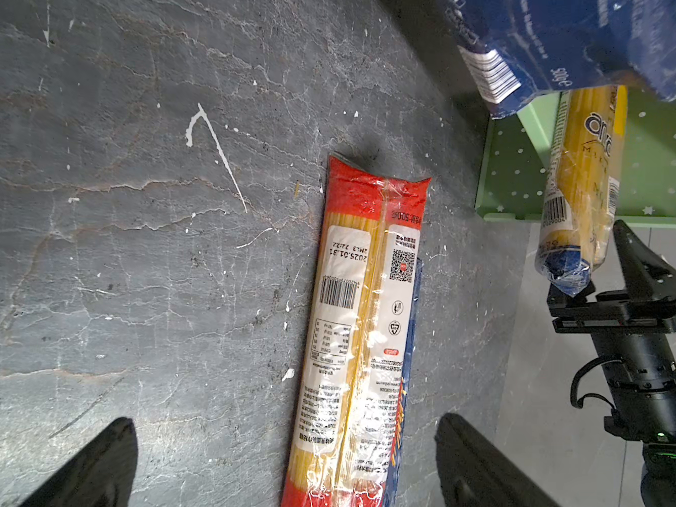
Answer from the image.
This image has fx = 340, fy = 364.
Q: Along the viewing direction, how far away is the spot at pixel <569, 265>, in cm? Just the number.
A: 28.7
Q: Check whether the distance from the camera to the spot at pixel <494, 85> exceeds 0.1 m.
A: yep
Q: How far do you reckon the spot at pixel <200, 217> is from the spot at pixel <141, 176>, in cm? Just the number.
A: 4.1
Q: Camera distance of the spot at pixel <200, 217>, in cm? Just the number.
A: 19.9
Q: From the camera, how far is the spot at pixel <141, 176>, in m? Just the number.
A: 0.170
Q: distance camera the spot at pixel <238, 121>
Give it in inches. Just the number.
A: 8.4
